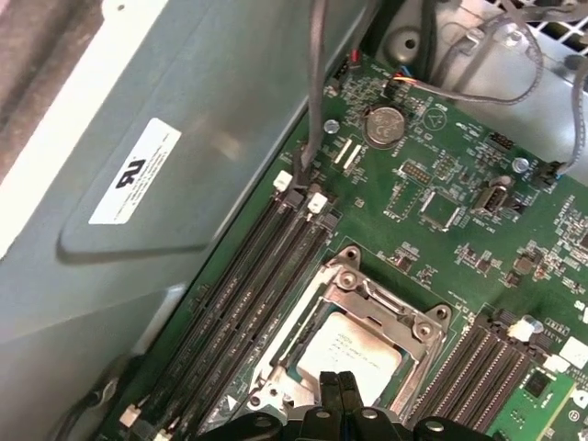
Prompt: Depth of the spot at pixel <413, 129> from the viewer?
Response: 195 millimeters

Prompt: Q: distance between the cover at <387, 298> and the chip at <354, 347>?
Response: 30 millimeters

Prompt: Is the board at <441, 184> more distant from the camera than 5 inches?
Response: Yes

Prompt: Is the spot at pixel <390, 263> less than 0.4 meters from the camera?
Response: Yes

